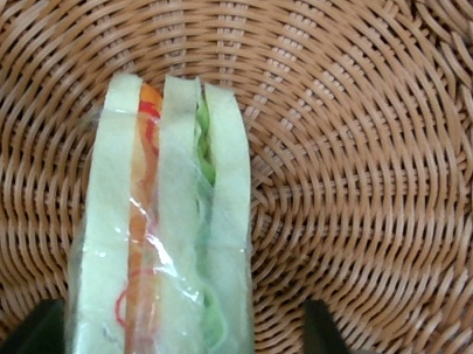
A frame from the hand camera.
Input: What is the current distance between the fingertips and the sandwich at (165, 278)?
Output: about 1.8 in
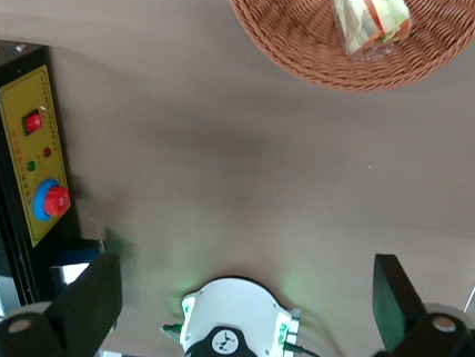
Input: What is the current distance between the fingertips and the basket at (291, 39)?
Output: about 14.5 in
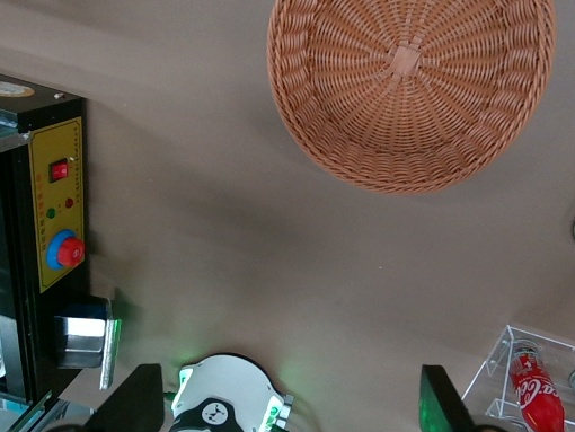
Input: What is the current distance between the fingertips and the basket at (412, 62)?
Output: about 16.8 in
